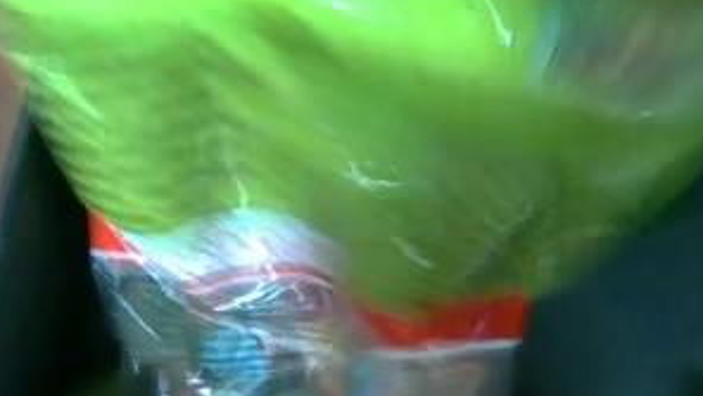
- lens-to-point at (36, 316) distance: 6.4 inches.
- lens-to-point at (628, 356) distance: 8.8 inches.
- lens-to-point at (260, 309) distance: 5.5 inches.
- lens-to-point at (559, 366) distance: 8.7 inches.
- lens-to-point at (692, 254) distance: 9.0 inches.
